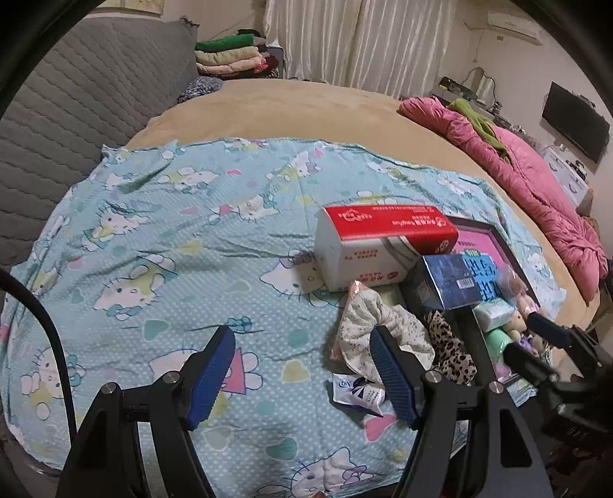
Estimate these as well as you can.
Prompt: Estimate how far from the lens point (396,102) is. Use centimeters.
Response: 121.3cm

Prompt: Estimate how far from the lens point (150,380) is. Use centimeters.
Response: 18.0cm

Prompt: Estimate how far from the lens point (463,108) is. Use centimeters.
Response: 73.9cm

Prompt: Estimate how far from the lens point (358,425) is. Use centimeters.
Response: 18.5cm

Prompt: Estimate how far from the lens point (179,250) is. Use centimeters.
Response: 28.1cm

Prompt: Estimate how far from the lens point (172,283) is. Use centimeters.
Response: 26.2cm

